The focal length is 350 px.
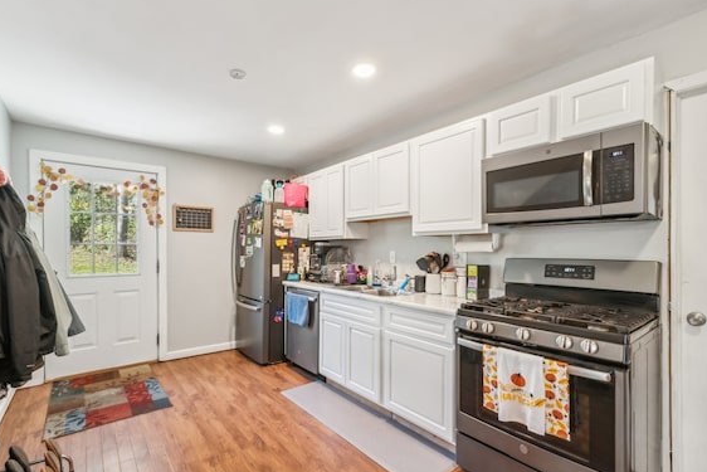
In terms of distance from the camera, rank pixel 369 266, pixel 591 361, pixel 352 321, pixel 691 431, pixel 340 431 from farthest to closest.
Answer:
pixel 369 266
pixel 352 321
pixel 340 431
pixel 691 431
pixel 591 361

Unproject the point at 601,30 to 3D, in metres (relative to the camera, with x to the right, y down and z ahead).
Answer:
(1.31, -1.08, 1.92)

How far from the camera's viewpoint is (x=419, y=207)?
2634 mm

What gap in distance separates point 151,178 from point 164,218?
45 centimetres

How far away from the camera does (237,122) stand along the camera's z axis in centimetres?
304

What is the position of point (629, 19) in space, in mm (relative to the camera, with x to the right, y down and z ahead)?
(1382, -1086, 1830)

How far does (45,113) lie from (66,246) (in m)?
1.19

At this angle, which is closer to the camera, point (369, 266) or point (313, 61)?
point (313, 61)

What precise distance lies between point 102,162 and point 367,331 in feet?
10.1

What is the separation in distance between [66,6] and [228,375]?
299 cm

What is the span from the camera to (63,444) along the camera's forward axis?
213cm

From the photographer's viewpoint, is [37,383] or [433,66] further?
[37,383]

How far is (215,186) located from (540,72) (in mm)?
3409

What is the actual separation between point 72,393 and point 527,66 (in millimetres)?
4281

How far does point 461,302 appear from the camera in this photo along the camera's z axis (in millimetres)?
2366

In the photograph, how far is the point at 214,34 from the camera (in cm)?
182

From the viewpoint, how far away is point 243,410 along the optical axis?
261cm

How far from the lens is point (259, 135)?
339cm

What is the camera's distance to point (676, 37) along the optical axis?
1.86 m

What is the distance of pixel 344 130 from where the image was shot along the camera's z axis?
10.9 feet

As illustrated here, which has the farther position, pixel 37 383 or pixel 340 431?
pixel 37 383

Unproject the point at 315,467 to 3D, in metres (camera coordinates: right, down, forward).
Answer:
(-0.23, 1.34, 1.99)

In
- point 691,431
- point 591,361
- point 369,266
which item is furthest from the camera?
point 369,266
